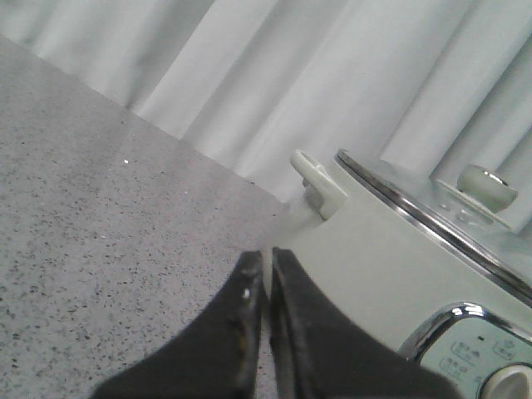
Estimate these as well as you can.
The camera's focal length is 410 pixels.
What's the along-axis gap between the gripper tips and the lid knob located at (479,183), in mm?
The lid knob located at (479,183): 218 millimeters.
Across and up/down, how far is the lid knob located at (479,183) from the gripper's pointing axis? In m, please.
Move 0.178 meters to the right and 0.047 meters down.
